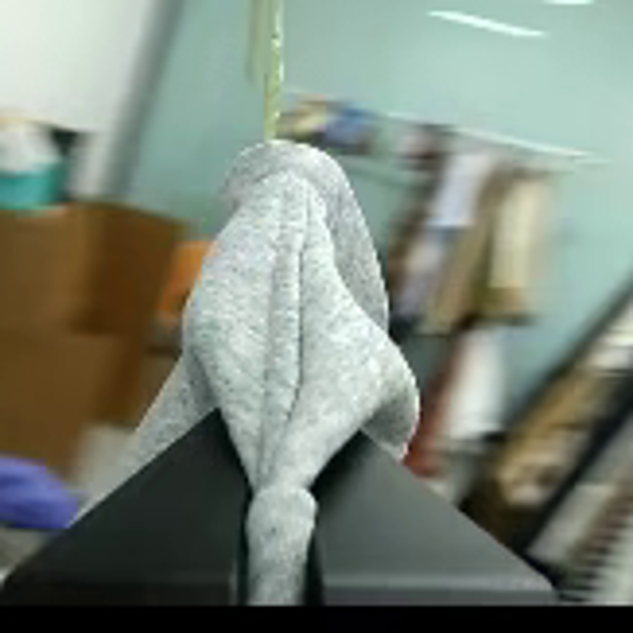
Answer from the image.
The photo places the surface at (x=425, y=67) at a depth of 362 cm.
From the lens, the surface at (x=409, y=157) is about 364 cm away.
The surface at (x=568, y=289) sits 357 cm from the camera.
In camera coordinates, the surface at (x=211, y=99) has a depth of 359 cm.
